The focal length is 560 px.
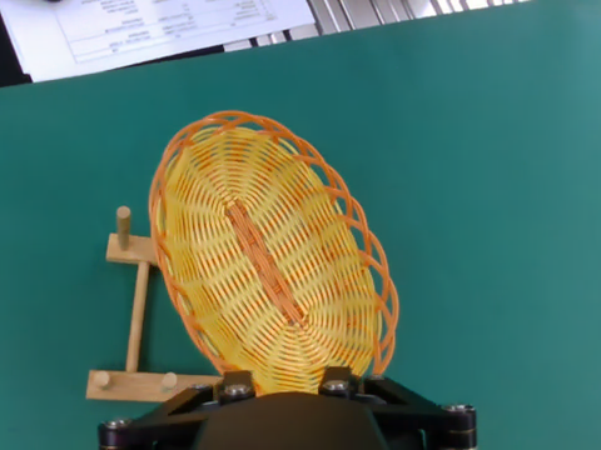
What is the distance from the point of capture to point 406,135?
1.861 ft

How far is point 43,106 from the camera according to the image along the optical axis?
0.523 m

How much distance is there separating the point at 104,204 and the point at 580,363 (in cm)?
45.8

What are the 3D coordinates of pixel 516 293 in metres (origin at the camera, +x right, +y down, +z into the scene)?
(0.203, 0.064, 0.537)

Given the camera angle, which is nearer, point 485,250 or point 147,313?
point 147,313

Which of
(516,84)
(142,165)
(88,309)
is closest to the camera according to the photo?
(88,309)

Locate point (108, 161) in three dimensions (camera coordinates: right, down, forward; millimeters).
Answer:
(-176, -58, 517)

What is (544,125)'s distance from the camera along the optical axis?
59.2 cm

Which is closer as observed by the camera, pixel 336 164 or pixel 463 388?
pixel 463 388

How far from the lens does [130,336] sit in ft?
1.543

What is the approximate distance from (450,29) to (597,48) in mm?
169

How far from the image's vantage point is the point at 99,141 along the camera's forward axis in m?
0.521

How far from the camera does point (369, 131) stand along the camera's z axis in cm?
56.3

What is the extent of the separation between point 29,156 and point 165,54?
0.161m

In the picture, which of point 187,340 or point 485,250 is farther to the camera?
point 485,250

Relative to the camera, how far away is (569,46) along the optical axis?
625 mm

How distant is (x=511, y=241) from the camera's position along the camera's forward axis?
550 millimetres

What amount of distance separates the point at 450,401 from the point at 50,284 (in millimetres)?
361

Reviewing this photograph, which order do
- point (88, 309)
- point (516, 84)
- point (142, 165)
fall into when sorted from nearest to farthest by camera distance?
point (88, 309) < point (142, 165) < point (516, 84)

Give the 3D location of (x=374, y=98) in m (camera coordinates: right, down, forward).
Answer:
(0.075, -0.128, 0.574)

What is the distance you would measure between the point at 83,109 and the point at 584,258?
1.638 ft

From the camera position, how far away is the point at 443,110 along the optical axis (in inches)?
22.88

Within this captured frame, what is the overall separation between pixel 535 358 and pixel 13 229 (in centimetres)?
48.0
